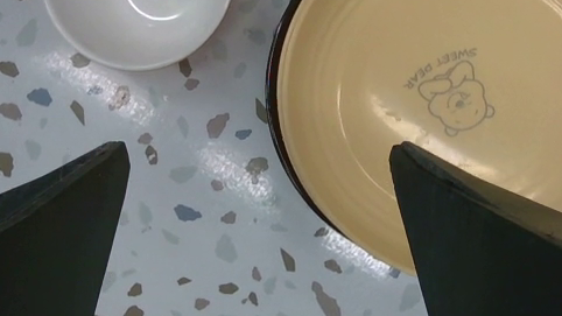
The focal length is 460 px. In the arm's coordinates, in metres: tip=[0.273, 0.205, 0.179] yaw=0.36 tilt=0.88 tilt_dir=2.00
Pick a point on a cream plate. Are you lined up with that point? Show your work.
Cream plate: at (459, 34)
Spot straight below the gripper: (276, 129)
Error right in the picture ≈ 0.104 m
Error up in the picture ≈ 0.053 m
Picture right, in the arm's axes = (cos(yaw), sin(yaw)) = (cos(0.36), sin(0.36)) = (0.936, 0.352)
Picture up, in the arm's axes = (-sin(yaw), cos(yaw)) = (-0.352, 0.936)
Move = error right · picture right + error up · picture up = 0.104 · (0.936, 0.352) + 0.053 · (-0.352, 0.936) = (0.079, 0.086) m
New position = tip + move = (0.273, 0.205) + (0.079, 0.086) = (0.352, 0.291) m
Distance to move = √(0.079² + 0.086²) = 0.117 m
Lined up (within 0.02 m)? 0.117 ≥ 0.02, so no
